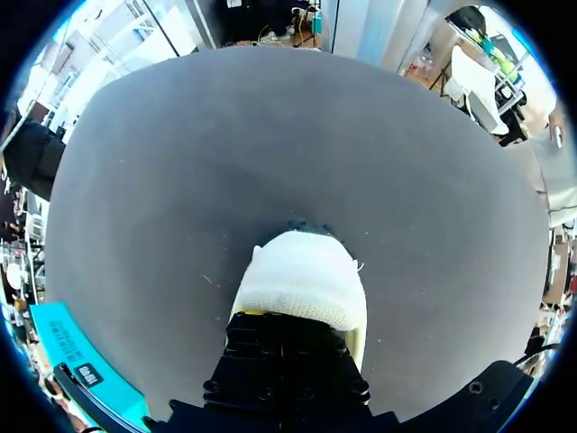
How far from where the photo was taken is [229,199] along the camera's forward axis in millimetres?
182

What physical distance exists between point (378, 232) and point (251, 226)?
0.12m

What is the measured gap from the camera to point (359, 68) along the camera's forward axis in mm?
200

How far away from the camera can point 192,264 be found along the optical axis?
0.578 feet

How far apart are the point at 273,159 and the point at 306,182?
0.135ft

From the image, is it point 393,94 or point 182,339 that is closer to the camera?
point 182,339

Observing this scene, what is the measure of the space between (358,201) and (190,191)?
17.4 centimetres

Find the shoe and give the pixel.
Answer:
(302,280)

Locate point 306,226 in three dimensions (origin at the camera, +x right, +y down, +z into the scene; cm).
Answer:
(1.7, 0.5, 17.3)

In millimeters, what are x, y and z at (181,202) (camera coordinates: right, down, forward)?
(-115, -20, 186)

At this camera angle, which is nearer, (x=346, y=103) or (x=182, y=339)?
(x=182, y=339)

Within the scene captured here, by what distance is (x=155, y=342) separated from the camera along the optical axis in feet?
0.54

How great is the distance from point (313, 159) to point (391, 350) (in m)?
0.22

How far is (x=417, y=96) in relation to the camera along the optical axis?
189mm

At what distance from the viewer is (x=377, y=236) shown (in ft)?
0.55

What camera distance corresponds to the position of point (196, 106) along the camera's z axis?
205mm

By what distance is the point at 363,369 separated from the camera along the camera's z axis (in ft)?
0.48
